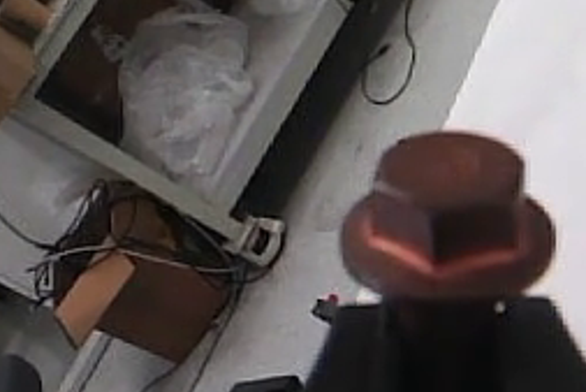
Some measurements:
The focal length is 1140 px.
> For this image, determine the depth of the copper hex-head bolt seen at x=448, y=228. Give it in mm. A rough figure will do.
91 mm from the camera.
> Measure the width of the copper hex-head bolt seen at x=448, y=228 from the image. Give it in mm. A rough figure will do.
Somewhere near 17 mm.
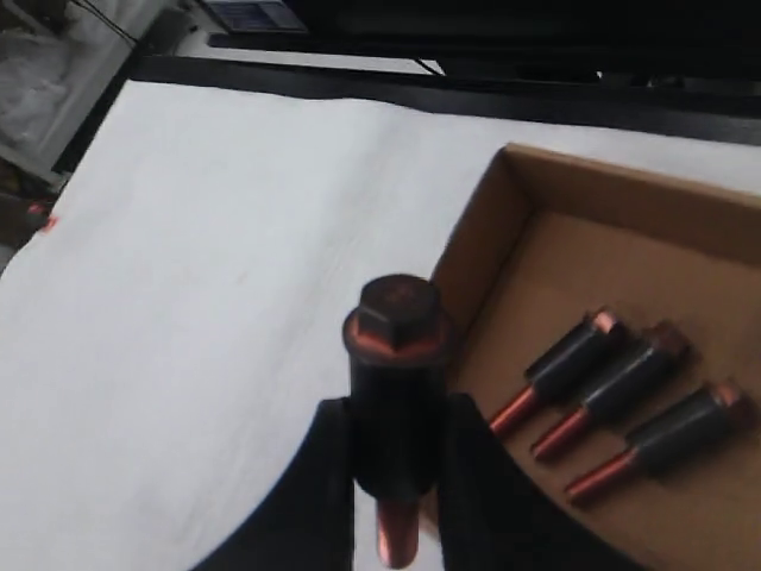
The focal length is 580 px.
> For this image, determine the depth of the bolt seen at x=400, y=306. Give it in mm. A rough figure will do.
95 mm from the camera.
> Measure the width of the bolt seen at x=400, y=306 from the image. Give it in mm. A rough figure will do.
Somewhere near 14 mm.
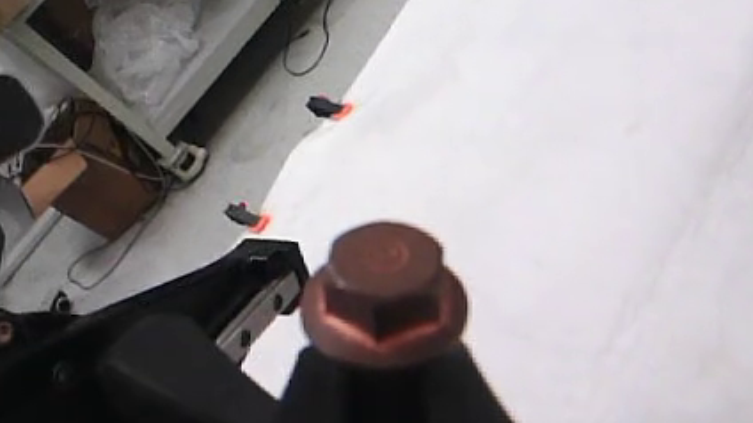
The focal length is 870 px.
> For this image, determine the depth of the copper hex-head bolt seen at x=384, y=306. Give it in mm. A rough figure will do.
94 mm from the camera.
